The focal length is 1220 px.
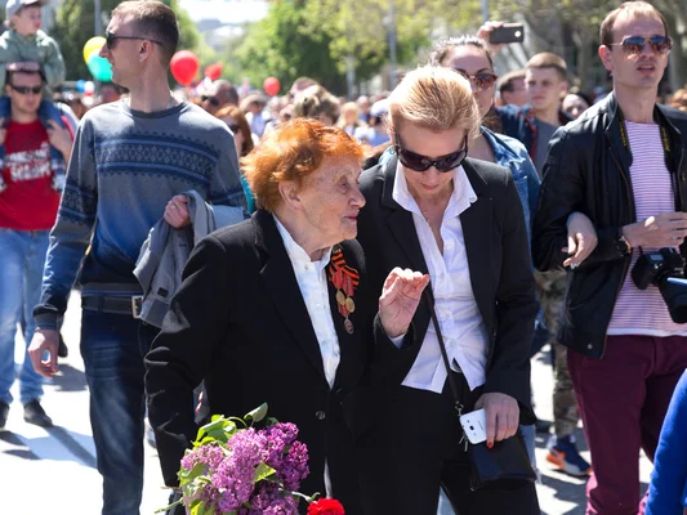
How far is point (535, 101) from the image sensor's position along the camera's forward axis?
8469mm

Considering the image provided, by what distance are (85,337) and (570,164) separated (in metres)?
1.97

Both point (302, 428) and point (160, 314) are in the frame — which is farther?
point (160, 314)

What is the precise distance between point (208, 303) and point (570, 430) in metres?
3.98

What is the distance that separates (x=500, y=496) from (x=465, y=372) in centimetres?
39

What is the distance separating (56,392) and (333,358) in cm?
601

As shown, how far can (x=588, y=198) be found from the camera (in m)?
4.69

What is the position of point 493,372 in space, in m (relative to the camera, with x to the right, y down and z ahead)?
(0.46, 0.36, 3.77)

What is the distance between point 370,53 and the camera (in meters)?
65.9

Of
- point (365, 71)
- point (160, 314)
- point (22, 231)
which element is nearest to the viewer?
point (160, 314)

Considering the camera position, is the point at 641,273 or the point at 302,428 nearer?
the point at 302,428

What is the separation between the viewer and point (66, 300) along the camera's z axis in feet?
15.5

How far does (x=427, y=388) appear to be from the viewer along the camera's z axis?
376 cm

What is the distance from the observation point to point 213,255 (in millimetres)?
3455

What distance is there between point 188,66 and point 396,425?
15752 mm

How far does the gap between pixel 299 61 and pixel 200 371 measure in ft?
224

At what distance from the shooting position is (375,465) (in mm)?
3802

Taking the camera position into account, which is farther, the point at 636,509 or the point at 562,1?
the point at 562,1

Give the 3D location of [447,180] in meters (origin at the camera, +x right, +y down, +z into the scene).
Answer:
(0.32, -0.24, 3.79)

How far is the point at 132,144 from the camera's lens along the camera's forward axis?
15.0ft

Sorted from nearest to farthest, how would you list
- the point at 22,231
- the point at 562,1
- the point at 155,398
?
the point at 155,398 → the point at 22,231 → the point at 562,1

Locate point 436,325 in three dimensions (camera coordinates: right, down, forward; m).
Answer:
(0.29, 0.21, 3.76)

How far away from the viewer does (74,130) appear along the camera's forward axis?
8.28 meters
